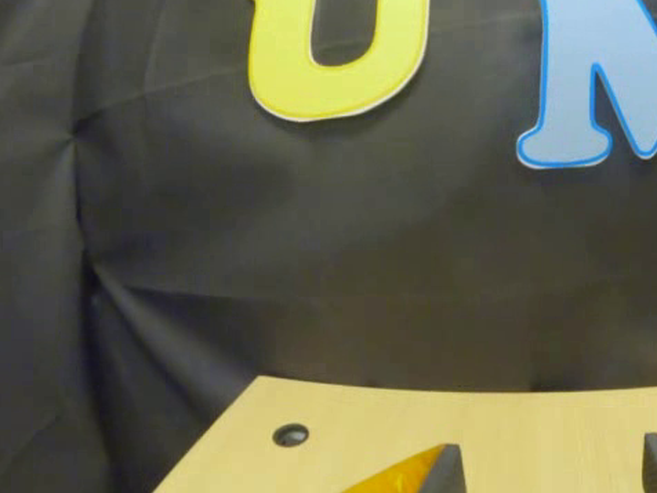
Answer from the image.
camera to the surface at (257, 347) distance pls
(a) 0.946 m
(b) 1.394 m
a
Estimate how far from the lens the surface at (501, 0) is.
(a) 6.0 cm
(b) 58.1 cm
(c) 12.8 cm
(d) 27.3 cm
b
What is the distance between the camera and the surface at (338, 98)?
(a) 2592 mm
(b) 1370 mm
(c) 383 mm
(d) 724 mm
d
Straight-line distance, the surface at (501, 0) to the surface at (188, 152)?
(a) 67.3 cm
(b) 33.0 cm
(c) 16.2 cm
a
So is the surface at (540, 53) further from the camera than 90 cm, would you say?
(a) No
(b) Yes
a
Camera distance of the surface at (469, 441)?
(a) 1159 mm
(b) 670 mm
b
